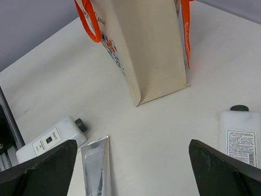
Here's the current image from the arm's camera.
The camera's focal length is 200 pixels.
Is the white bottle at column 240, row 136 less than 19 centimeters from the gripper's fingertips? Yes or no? no
